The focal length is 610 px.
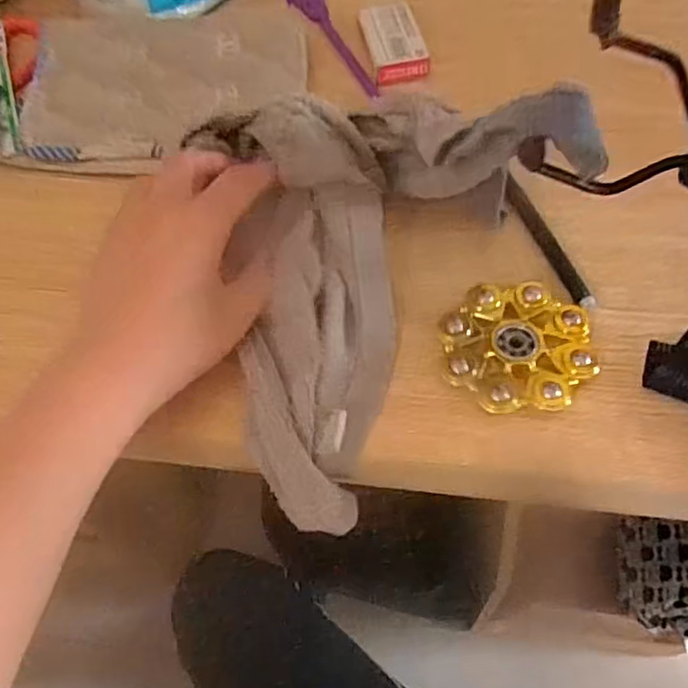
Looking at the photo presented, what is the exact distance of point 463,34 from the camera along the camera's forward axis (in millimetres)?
557

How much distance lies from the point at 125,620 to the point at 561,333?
110.0cm

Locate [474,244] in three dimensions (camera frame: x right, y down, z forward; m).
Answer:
(0.077, -0.055, 0.367)

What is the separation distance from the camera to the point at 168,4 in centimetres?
48.8

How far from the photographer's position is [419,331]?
33.3 centimetres

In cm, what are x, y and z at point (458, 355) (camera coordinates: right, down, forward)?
(5.9, 0.8, 31.1)

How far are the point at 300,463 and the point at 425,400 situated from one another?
0.07 meters

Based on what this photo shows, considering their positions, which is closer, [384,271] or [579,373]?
[579,373]

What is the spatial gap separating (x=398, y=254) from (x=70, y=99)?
251 mm

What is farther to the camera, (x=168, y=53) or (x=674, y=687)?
(x=674, y=687)

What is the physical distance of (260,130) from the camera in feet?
1.09

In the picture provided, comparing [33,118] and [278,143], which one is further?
[33,118]

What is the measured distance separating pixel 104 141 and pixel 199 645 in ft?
1.32

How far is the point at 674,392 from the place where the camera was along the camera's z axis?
29.6cm

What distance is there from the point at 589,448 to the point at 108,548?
107.1 centimetres

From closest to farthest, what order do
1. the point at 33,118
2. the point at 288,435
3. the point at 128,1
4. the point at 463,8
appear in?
1. the point at 288,435
2. the point at 33,118
3. the point at 128,1
4. the point at 463,8

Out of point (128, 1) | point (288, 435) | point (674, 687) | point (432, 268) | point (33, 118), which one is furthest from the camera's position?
point (674, 687)

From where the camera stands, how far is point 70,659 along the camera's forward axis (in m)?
1.06

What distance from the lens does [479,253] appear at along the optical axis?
0.36m

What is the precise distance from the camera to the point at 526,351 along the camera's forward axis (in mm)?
307

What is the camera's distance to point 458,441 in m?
0.29

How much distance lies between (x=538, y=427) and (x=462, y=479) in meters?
0.04

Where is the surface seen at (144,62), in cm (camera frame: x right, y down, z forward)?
(-13.6, -18.9, 46.0)
